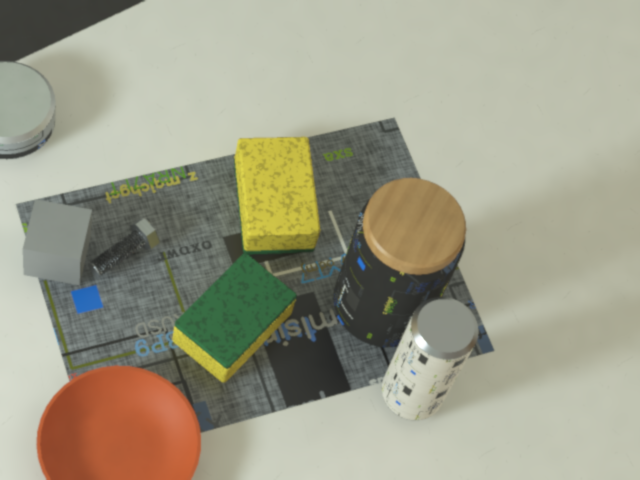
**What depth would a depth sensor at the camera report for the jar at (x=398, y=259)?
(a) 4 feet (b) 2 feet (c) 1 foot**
(a)

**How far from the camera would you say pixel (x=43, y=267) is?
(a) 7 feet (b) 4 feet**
(b)

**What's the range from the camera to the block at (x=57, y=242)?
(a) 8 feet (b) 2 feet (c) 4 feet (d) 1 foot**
(c)

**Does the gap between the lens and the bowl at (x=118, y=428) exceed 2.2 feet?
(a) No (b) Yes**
(b)

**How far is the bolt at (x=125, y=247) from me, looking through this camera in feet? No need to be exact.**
4 feet

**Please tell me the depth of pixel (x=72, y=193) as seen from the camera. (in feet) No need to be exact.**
5 feet

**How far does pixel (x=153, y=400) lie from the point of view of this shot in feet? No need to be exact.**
4 feet

